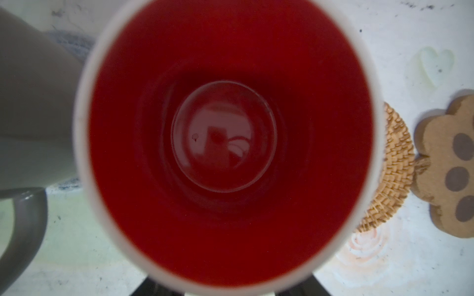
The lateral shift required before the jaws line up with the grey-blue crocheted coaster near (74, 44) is 0.11 meters to the left.
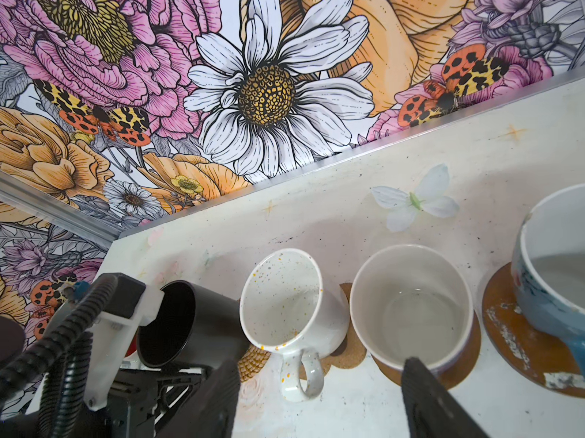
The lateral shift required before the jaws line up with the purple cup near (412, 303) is 0.10 meters to the right.
